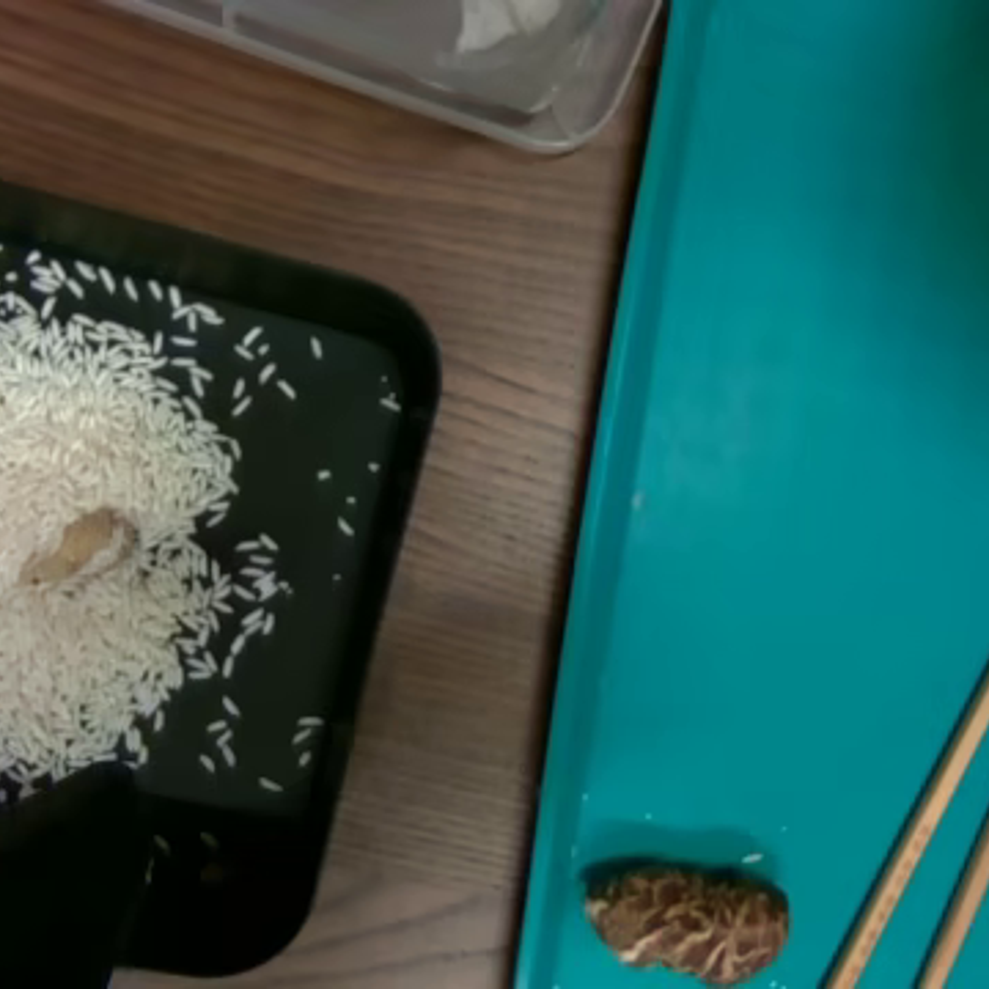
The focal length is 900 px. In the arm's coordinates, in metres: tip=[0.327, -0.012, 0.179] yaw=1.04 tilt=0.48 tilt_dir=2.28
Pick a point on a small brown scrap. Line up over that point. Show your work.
Small brown scrap: pixel (688, 918)
Going straight down, the gripper lands at: (472, 603)
Gap right in the image ~ 0.063 m
Gap up in the image ~ -0.091 m
Image right, in the arm's axes = (cos(yaw), sin(yaw)) = (cos(1.04), sin(1.04)) = (0.506, 0.862)
Image up, in the arm's axes = (-sin(yaw), cos(yaw)) = (-0.862, 0.506)
Move = gap right * image right + gap up * image up = 0.063 * (0.506, 0.862) + (-0.091) * (-0.862, 0.506) = (0.110, 0.008) m
Goal = tip + move = (0.327, -0.012) + (0.110, 0.008) = (0.437, -0.004) m
Length of the move = sqrt(0.110**2 + 0.008**2) = 0.110 m
Lined up already (within 0.02 m)? 0.110 >= 0.02, so no
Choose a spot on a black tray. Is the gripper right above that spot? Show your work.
Black tray: pixel (240, 833)
Going straight down, the gripper lands at: (472, 603)
Gap right in the image ~ -0.068 m
Gap up in the image ~ -0.069 m
Image right, in the arm's axes = (cos(yaw), sin(yaw)) = (cos(1.04), sin(1.04)) = (0.506, 0.862)
Image up, in the arm's axes = (-sin(yaw), cos(yaw)) = (-0.862, 0.506)
Move = gap right * image right + gap up * image up = -0.068 * (0.506, 0.862) + (-0.069) * (-0.862, 0.506) = (0.025, -0.094) m
Goal = tip + move = (0.327, -0.012) + (0.025, -0.094) = (0.352, -0.106) m
Length of the move = sqrt(0.025**2 + (-0.094)**2) = 0.097 m
Lined up (within 0.02 m)? 0.097 >= 0.02, so no
